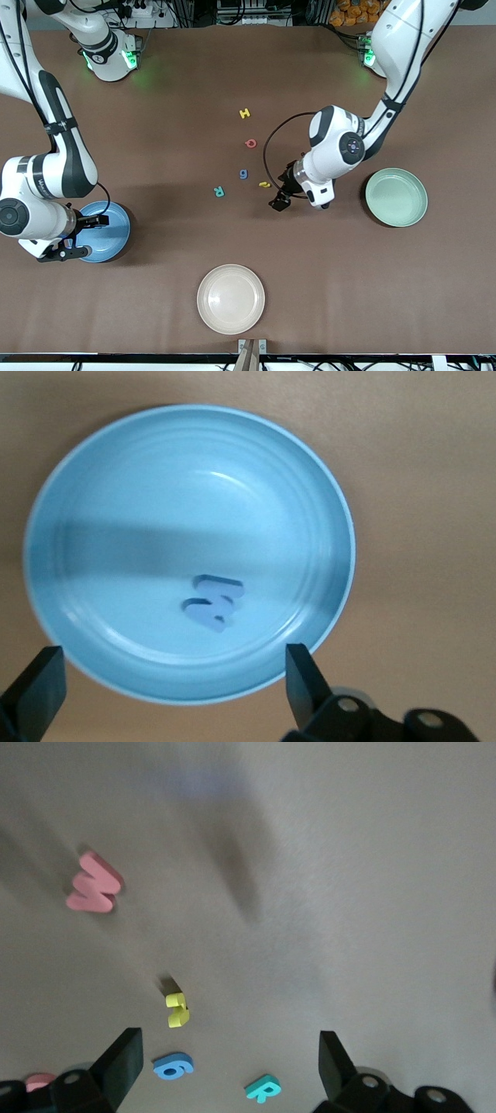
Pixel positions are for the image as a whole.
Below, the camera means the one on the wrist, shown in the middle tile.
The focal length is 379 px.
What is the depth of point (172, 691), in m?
0.258
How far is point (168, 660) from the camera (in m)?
0.262
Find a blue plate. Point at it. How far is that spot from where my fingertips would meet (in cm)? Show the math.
Where the fingertips would meet: pixel (176, 650), depth ~ 16.4 cm
Blue plate: pixel (82, 571), depth ~ 23.9 cm
Ahead = object depth - fingertip depth = 23.9 - 16.4 = 7.5 cm
Right of the fingertips ~ -6.4 cm
Down from the fingertips ~ -2.3 cm
Total distance = sqrt(ahead**2 + right**2 + down**2) = sqrt(7.5**2 + (-6.4)**2 + (-2.3)**2) = 10.1 cm
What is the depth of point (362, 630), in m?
0.277
